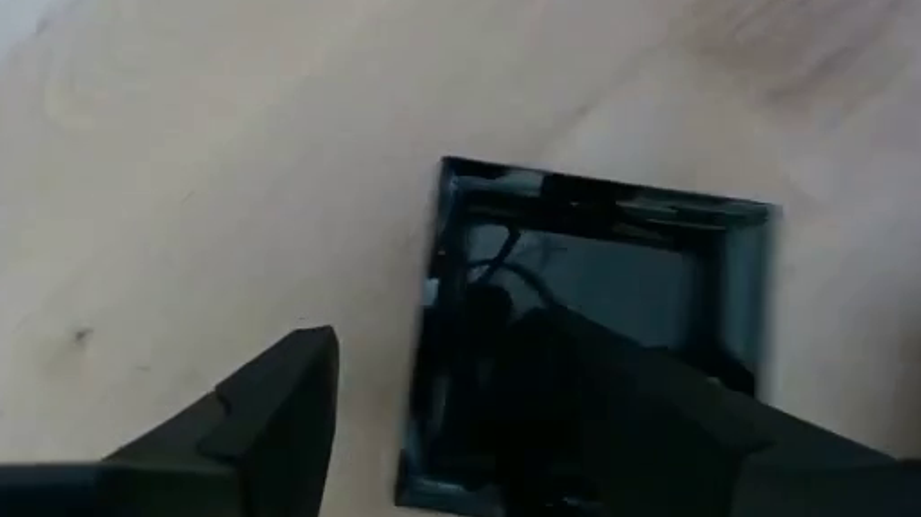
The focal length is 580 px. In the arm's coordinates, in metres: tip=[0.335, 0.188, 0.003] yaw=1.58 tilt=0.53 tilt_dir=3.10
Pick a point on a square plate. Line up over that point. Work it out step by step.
Square plate: at (586, 277)
Where the gripper would land: (437, 332)
Gap right in the picture: about 0.029 m
Gap up in the picture: about 0.011 m
Picture right, in the arm's axes = (cos(yaw), sin(yaw)) = (cos(1.58), sin(1.58)) = (-0.009, 1.000)
Picture up, in the arm's axes = (-sin(yaw), cos(yaw)) = (-1.000, -0.009)
Move = gap right * picture right + gap up * picture up = 0.029 * (-0.009, 1.000) + 0.011 * (-1.000, -0.009) = (-0.011, 0.029) m
Target = tip + move = (0.335, 0.188) + (-0.011, 0.029) = (0.324, 0.217) m
Length of the move = sqrt((-0.011)^2 + 0.029^2) = 0.031 m
Lined up to begin with (within 0.02 m)? 0.031 >= 0.02, so no
